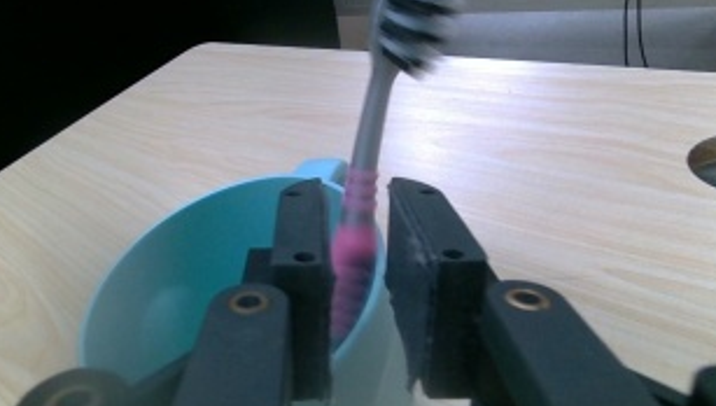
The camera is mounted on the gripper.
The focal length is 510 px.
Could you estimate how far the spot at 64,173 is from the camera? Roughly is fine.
43 centimeters
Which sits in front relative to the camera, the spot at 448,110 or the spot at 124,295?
the spot at 124,295
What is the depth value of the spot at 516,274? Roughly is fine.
24 centimeters
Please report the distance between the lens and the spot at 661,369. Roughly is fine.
20 centimeters
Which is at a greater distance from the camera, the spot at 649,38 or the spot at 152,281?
the spot at 649,38
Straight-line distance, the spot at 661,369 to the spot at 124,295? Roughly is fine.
19 centimeters
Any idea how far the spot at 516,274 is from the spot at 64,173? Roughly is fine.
39 centimeters
